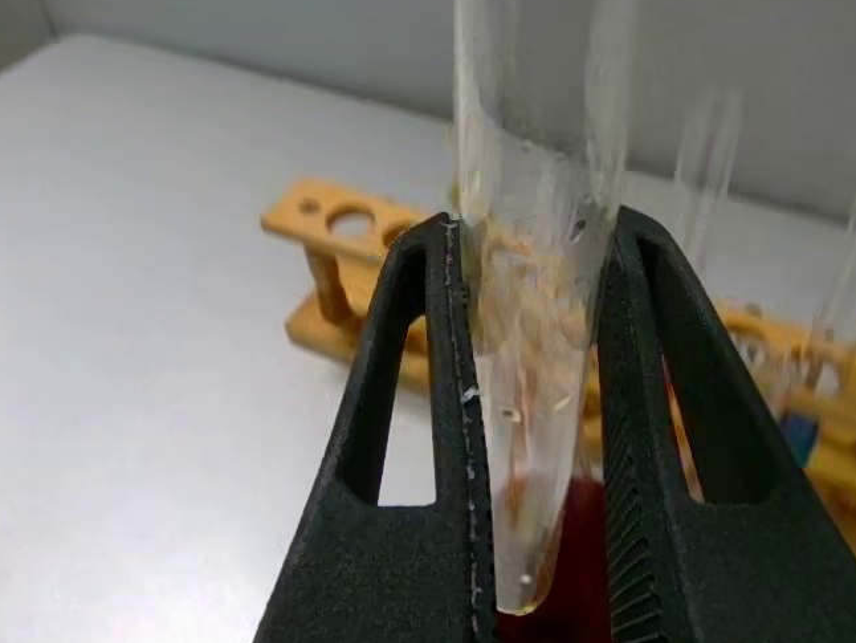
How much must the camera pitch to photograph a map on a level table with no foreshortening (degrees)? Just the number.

45

